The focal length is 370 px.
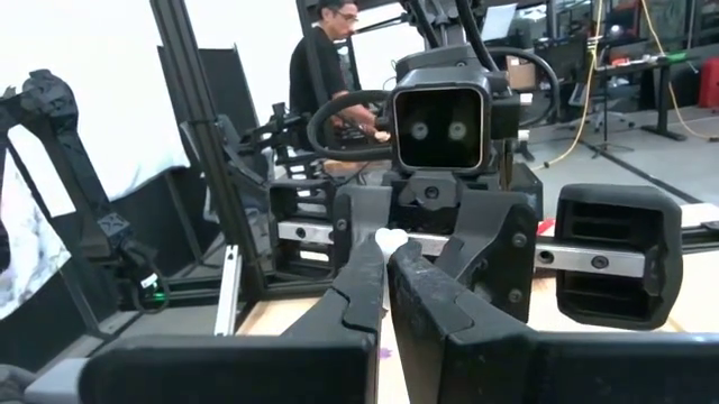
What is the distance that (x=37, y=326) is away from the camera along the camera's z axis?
6.566 feet

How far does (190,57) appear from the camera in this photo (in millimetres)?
499

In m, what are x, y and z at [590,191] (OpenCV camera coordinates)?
(0.097, -0.003, 0.149)

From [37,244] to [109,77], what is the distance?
3.740 ft

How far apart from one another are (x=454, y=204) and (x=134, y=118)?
2959 mm

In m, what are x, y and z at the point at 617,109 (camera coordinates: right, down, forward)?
(2.887, -0.992, 3.979)

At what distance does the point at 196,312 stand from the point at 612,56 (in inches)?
172.89

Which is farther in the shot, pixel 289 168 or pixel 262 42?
pixel 262 42

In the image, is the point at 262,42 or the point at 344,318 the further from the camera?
the point at 262,42

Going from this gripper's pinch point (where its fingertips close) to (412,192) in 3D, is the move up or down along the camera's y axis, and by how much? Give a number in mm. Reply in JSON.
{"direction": "up", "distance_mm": 22}

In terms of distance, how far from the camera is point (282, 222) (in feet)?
0.669

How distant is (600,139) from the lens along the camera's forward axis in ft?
12.583

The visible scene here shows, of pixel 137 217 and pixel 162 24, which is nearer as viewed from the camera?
pixel 162 24

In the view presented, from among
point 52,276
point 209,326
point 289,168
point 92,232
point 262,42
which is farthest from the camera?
point 262,42

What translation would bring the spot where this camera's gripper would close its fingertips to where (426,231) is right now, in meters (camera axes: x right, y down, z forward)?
(0.024, -0.002, 0.071)

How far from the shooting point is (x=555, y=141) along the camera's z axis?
409.6cm

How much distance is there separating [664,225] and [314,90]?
5.546 feet

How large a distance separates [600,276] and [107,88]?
295.2cm

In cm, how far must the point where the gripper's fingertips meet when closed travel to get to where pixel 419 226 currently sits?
7.7

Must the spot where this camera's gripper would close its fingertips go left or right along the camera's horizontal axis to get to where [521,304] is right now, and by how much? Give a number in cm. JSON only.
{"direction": "right", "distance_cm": 5.8}

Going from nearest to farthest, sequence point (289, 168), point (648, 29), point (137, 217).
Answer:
point (289, 168)
point (137, 217)
point (648, 29)

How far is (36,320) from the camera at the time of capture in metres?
1.999

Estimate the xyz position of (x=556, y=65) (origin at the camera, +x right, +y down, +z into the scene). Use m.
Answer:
(1.956, -1.302, 3.519)

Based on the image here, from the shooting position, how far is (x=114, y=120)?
242.2 centimetres

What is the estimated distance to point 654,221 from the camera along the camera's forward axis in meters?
0.145

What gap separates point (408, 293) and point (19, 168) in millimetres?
2703

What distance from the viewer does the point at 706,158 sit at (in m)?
2.893
